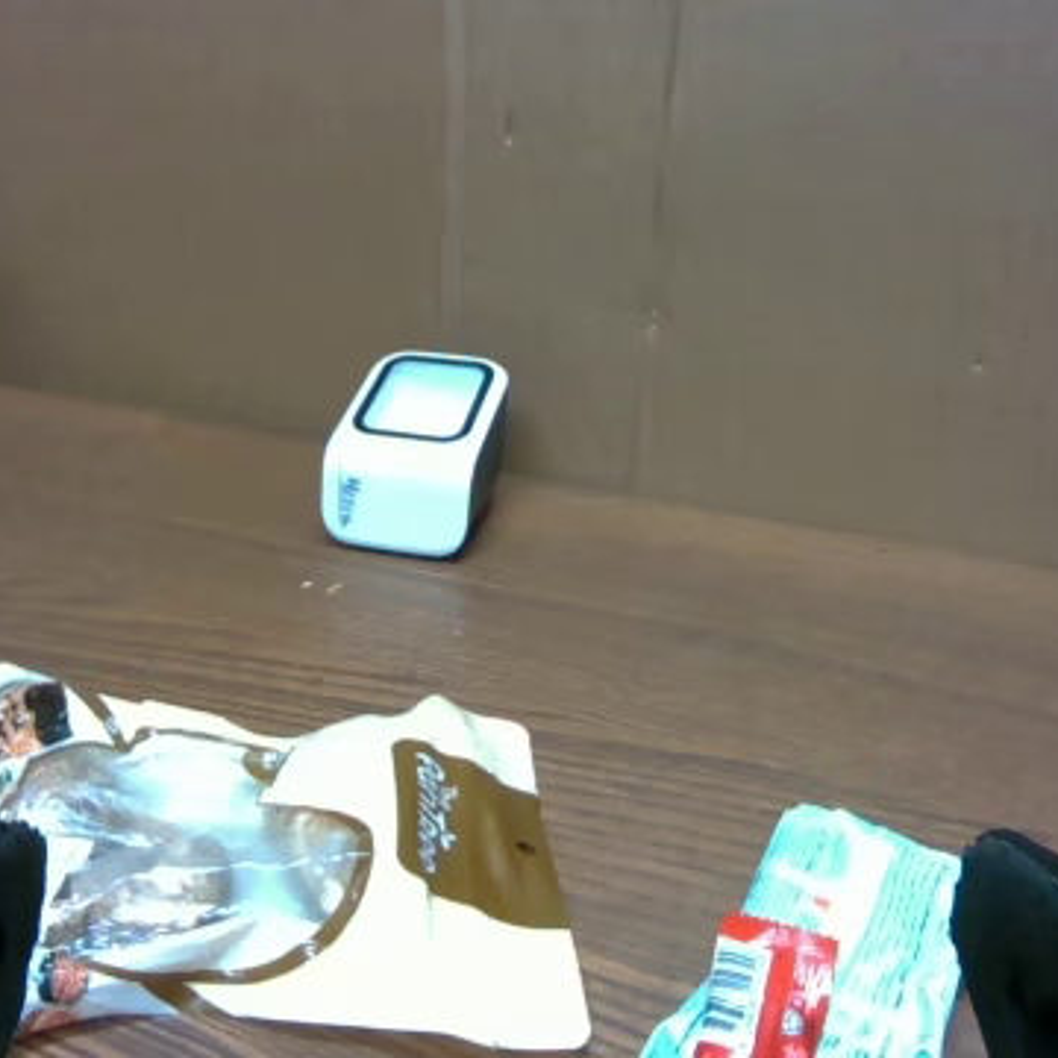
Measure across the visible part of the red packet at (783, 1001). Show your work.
True span: about 3.2 cm
Edge pixels: (710, 983), (824, 1011)
Span in the image = sqrt((824 - 710)^2 + (1011 - 983)^2) = 117 px
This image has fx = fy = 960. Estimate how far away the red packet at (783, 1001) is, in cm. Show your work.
Distance from the camera = focal length * true span / span in the image = 960 * 3.2 / 117 = 26.3 cm
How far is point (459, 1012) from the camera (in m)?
0.277
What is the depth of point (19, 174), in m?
0.771
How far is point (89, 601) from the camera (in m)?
0.503
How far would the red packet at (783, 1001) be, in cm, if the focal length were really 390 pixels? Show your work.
Distance from the camera = focal length * true span / span in the image = 390 * 3.2 / 117 = 10.7 cm
